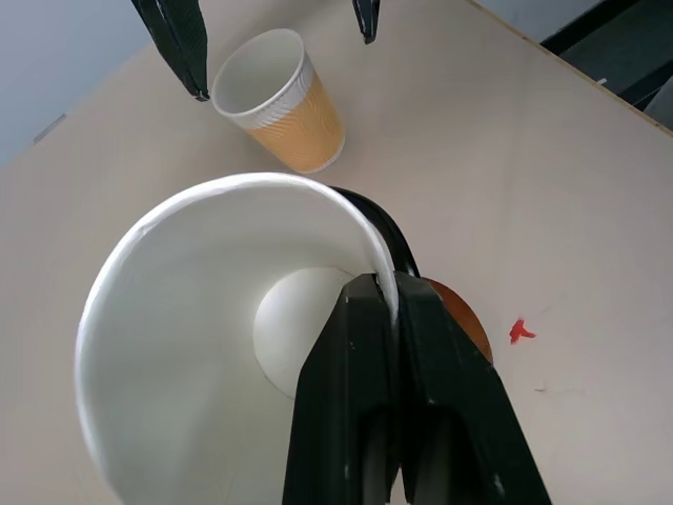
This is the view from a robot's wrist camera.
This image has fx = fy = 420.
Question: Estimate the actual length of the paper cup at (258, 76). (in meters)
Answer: 0.100m

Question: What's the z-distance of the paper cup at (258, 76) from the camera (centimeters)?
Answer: 29.2cm

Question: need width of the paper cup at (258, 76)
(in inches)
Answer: 2.4in

